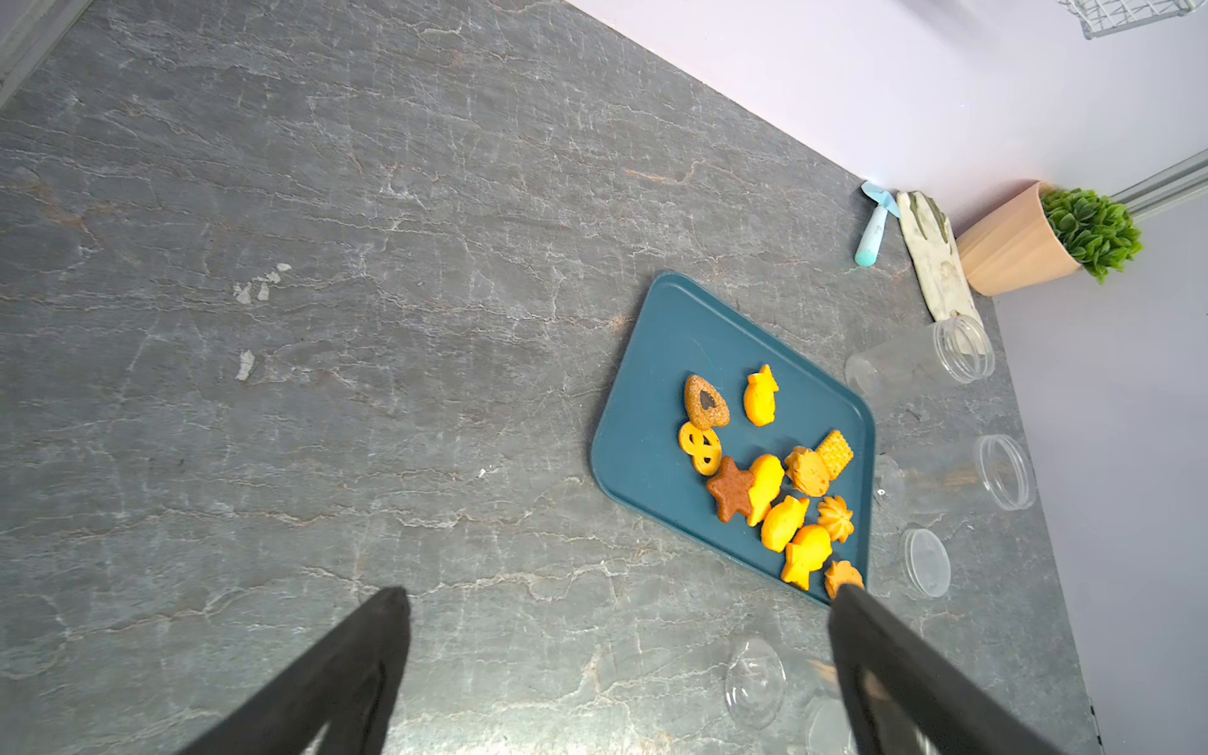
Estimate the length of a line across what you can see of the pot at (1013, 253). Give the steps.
Physical size ≈ 11.9 cm
Edge pixels: (1000, 206), (1028, 285)
Apparent size = √((1028 − 1000)² + (285 − 206)²) = 84 px
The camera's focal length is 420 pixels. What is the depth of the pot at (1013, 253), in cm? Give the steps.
Distance = focal length × physical size ÷ apparent size = 420 × 11.9 ÷ 84 = 59.5 cm
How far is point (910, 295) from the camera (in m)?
0.606
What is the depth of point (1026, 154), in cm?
59.5
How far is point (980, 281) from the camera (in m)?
0.677
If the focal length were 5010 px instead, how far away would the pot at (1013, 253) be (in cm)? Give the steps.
Distance = focal length × physical size ÷ apparent size = 5010 × 11.9 ÷ 84 = 709.8 cm
